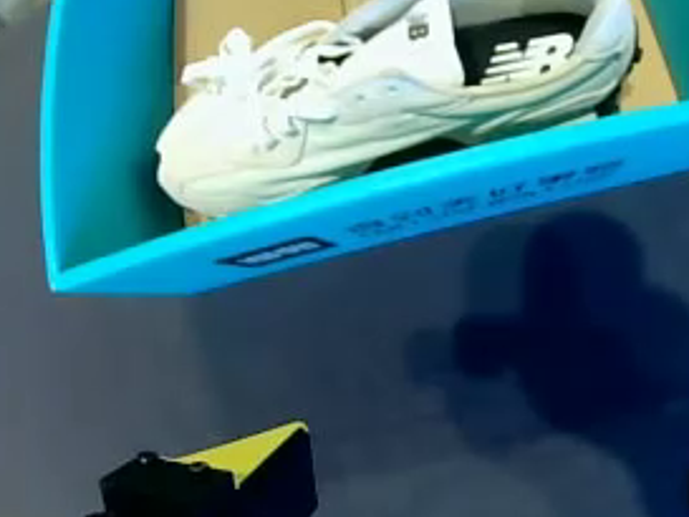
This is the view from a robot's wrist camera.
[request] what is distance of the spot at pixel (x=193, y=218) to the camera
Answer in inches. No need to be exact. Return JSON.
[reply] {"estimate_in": 15}
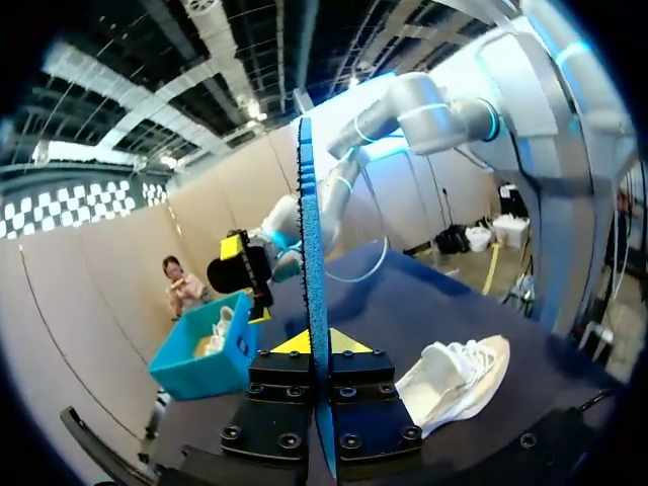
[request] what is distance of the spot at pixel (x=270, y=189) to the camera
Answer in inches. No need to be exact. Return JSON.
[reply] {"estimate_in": 88}
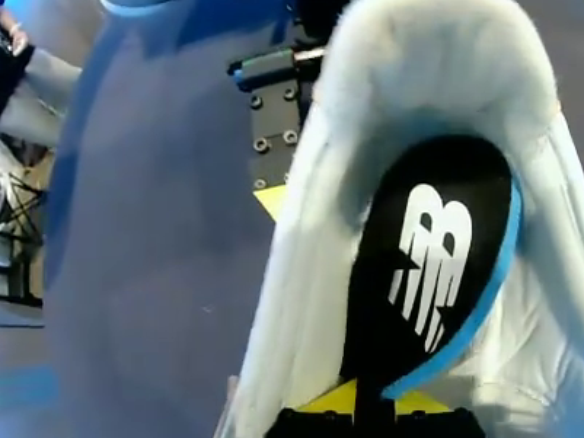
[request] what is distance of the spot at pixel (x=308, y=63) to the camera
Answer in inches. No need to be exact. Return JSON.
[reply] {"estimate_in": 5}
